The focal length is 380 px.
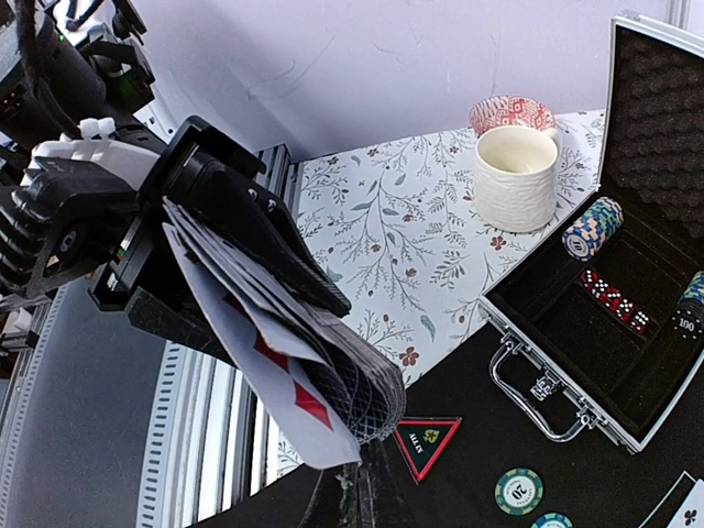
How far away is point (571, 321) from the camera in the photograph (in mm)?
313

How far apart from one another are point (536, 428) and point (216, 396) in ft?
1.061

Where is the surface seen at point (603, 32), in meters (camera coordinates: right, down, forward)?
(0.406, -0.374, 0.437)

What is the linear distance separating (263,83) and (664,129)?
0.551 metres

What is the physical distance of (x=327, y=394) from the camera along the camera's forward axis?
0.099 meters

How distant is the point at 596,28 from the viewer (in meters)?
0.434

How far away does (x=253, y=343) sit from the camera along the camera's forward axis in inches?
3.76

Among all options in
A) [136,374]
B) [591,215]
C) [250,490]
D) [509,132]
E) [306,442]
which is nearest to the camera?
[306,442]

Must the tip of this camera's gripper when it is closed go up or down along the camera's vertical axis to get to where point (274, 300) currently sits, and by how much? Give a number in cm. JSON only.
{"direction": "up", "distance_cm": 4.1}

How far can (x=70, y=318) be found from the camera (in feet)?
1.748

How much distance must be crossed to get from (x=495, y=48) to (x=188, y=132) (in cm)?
53.1

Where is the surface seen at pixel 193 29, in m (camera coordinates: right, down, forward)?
(-0.247, -0.357, 0.463)

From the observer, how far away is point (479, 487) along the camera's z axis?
25.8cm

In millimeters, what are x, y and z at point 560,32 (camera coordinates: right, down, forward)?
(325, -362, 453)

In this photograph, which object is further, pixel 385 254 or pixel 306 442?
pixel 385 254

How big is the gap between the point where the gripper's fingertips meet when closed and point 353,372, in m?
0.026

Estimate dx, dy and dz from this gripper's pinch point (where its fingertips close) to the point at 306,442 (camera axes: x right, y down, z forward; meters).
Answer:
(-0.013, -0.010, -0.013)

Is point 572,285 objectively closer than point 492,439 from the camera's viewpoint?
No

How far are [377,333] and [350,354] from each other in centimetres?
26.2

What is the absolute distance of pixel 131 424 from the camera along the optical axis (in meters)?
0.377

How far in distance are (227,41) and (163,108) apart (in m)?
0.196

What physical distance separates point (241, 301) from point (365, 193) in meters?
0.423

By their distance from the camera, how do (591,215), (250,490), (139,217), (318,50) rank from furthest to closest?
(318,50), (591,215), (250,490), (139,217)

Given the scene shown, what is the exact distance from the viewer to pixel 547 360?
0.276m

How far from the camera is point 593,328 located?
302 mm

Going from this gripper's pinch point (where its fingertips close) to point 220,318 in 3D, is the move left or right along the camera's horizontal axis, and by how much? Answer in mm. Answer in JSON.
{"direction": "left", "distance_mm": 37}
